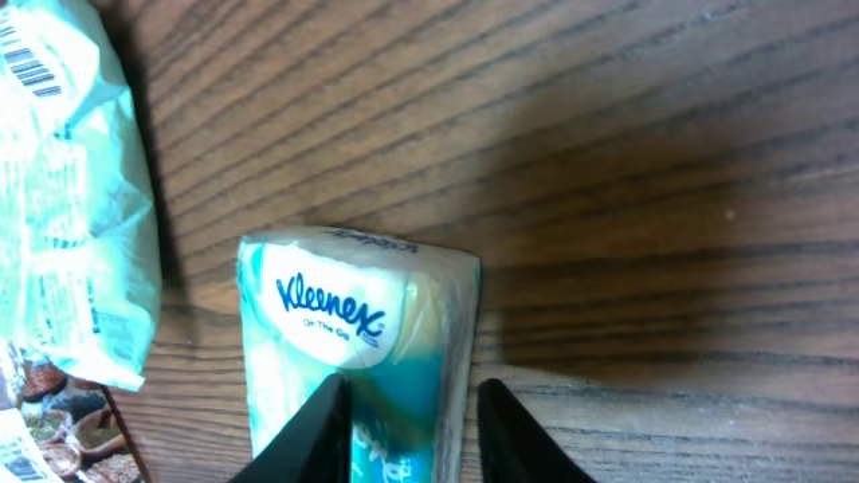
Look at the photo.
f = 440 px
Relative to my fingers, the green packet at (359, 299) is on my left.
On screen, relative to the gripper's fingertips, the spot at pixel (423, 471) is lower.
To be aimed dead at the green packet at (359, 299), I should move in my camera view up.
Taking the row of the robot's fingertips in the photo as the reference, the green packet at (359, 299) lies above it.
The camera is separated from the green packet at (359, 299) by 9.0 cm.
